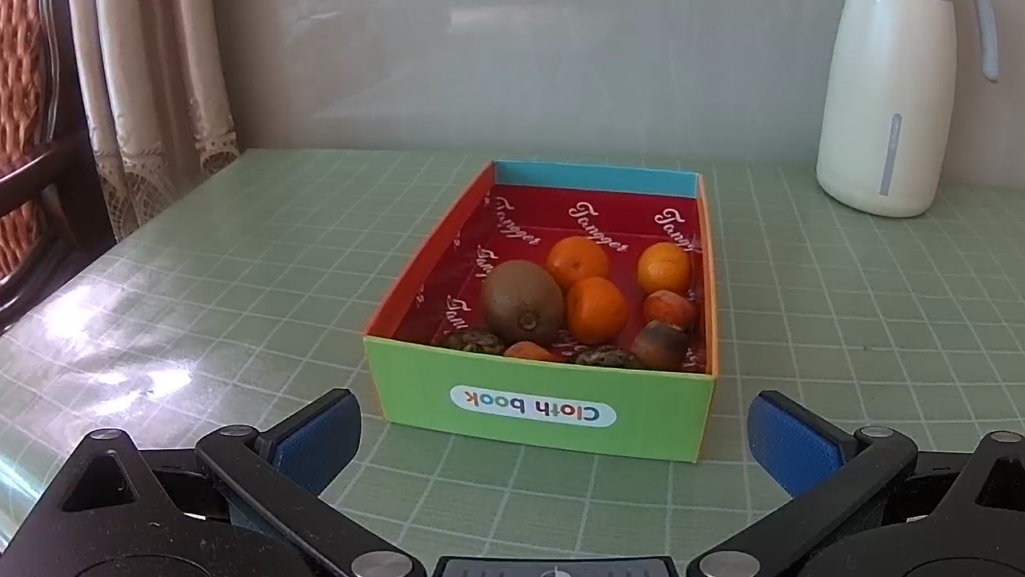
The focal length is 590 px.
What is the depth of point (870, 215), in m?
0.504
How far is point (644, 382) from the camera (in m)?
0.247
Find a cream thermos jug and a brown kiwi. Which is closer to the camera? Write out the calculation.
Cream thermos jug: at (893, 78), depth ~ 44.1 cm
Brown kiwi: at (523, 300), depth ~ 32.7 cm
Compare the depths: 32.7 < 44.1
Answer: brown kiwi
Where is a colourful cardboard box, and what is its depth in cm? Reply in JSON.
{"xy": [541, 403], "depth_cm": 26.4}
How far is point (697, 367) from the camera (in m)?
0.300
